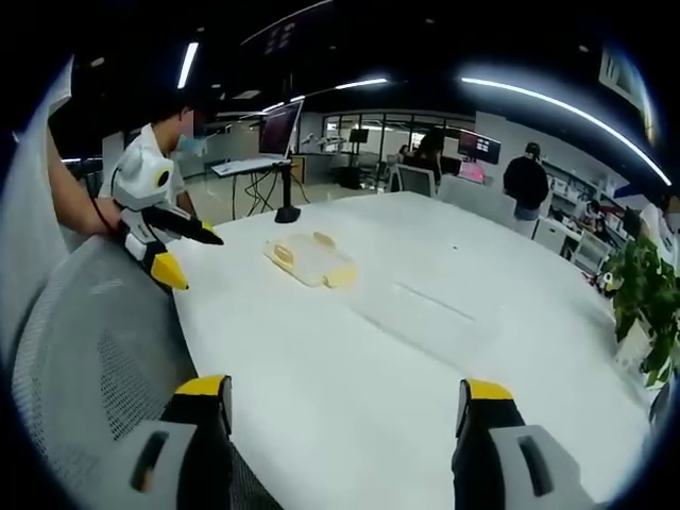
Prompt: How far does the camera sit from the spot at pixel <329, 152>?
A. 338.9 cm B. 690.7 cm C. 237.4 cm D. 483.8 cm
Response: D

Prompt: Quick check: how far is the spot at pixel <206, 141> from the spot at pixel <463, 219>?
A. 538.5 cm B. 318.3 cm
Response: A

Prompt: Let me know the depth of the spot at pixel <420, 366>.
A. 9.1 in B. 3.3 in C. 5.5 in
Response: A

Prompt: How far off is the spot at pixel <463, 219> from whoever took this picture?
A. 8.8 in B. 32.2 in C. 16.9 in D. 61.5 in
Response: B

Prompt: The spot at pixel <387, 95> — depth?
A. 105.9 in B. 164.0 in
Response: B

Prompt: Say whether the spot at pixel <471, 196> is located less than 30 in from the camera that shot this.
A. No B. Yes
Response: A

